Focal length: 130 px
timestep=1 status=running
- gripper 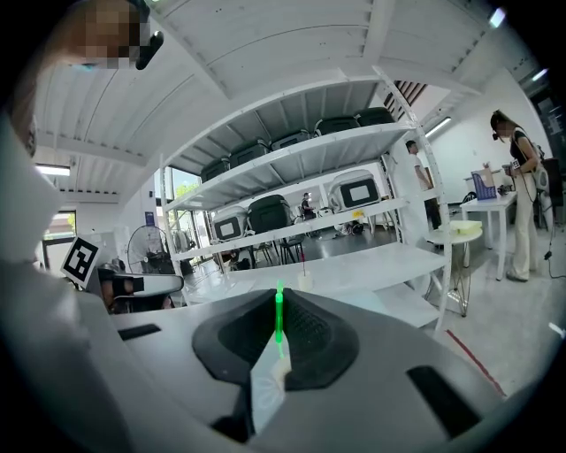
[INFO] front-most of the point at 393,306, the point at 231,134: the point at 393,306
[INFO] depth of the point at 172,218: 4.11 meters
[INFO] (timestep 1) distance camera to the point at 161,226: 3.49 meters
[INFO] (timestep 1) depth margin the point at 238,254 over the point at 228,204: 1.89 meters
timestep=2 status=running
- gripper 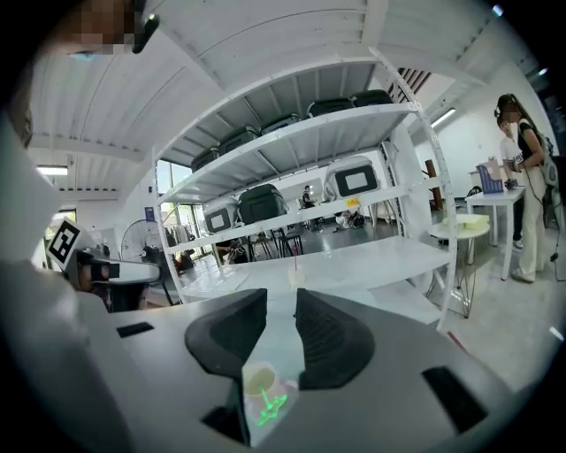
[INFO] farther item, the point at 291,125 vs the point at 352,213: the point at 352,213
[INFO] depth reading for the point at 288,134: 0.58 meters
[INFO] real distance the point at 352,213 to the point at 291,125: 3.28 meters
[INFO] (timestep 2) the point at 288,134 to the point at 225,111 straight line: 0.60 meters
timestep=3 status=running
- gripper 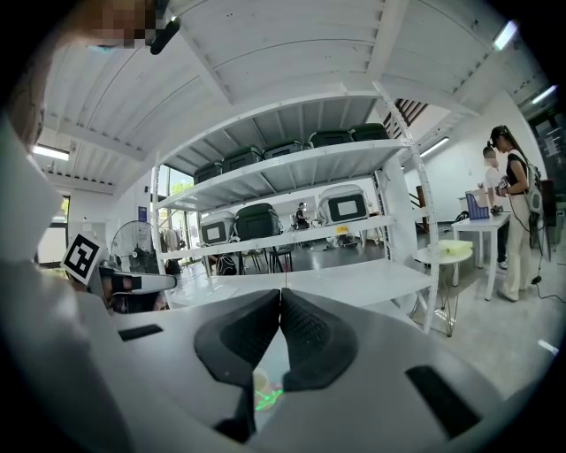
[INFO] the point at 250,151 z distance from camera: 0.83 meters
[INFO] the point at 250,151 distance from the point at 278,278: 1.03 meters
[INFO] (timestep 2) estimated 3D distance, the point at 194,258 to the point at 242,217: 4.85 meters
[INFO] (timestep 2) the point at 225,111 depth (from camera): 0.75 meters
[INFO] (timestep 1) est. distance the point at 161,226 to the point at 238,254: 2.93 meters
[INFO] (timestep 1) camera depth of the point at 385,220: 2.64 meters
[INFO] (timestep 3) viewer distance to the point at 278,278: 1.14 meters
